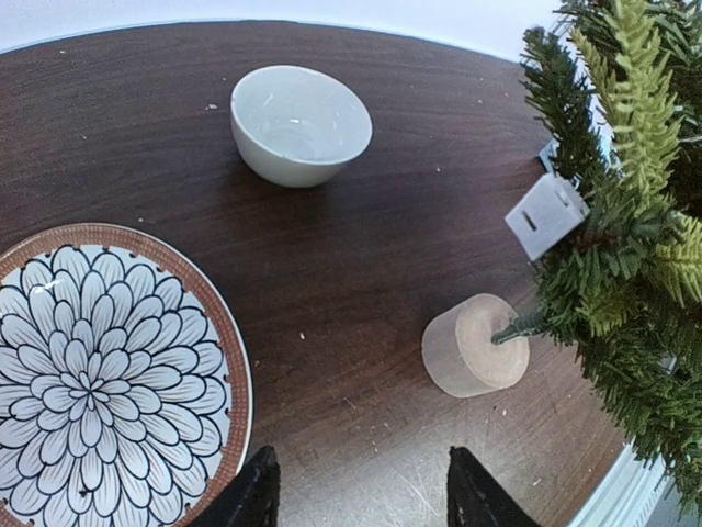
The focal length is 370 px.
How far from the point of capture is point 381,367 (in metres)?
0.28

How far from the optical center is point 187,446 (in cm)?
18.8

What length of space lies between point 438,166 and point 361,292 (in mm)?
197

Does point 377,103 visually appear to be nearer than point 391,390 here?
No

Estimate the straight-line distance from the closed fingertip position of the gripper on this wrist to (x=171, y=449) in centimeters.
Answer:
15.7

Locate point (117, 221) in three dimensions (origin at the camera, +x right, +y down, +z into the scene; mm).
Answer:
(-184, -41, 236)

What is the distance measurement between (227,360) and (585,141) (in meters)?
0.23

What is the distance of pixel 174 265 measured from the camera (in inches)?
8.32

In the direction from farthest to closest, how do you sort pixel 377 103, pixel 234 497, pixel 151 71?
pixel 377 103, pixel 151 71, pixel 234 497

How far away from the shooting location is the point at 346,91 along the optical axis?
29.9cm

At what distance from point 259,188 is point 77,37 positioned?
0.32 m

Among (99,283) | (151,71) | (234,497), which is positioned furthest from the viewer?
(151,71)

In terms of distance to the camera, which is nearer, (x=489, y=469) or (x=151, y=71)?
(x=489, y=469)

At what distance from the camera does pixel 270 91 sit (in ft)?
0.94

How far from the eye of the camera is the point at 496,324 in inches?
10.69

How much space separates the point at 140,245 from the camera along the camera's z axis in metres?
0.21

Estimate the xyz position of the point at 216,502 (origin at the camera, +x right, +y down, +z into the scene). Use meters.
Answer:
(-0.030, 0.047, 0.063)

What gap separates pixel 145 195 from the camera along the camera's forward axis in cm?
25.3

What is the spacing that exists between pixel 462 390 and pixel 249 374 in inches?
6.48

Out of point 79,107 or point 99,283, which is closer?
point 99,283

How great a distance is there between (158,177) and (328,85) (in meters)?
0.17

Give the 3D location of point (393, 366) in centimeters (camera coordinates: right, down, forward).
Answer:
(2.5, 7.0, 28.0)

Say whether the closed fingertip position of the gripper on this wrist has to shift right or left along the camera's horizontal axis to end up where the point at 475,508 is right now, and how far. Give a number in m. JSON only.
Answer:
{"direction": "right", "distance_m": 0.024}

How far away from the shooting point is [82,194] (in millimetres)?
230

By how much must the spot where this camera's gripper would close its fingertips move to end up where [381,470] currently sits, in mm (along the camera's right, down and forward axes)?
(13, 88, 148)

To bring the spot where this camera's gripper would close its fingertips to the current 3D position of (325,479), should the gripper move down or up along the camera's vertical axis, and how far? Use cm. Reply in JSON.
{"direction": "down", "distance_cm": 8.5}

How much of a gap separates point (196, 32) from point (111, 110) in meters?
0.17
